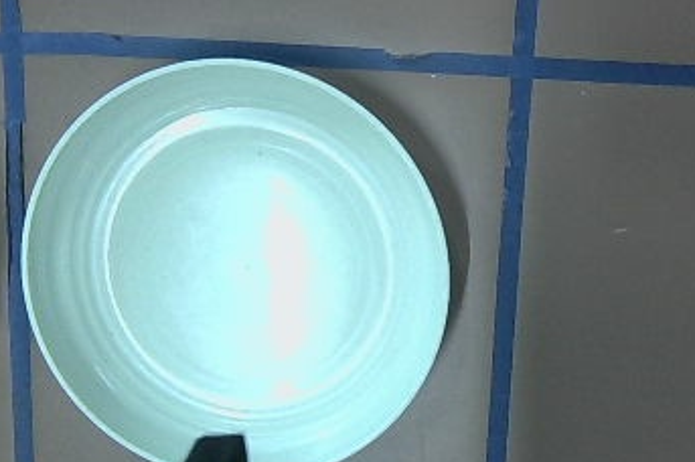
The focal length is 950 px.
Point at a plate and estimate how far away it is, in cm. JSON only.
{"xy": [236, 268], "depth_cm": 44.8}
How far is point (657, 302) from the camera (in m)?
0.449
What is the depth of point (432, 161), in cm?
44.0
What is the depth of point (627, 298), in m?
0.449
